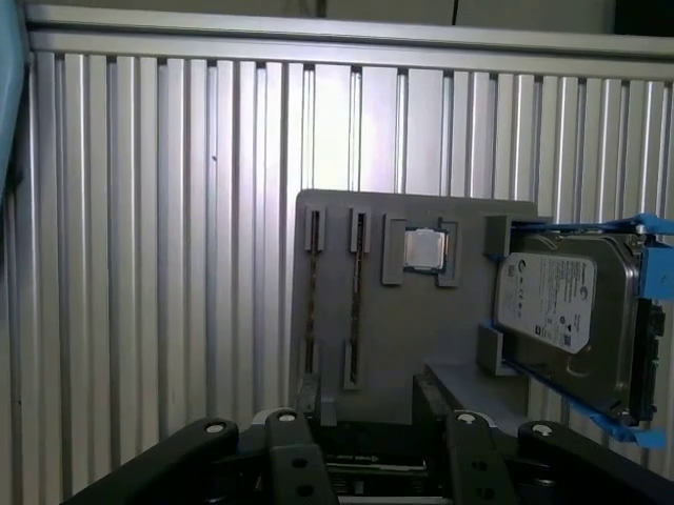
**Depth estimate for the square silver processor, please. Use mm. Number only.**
338

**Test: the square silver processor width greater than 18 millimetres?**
Yes.

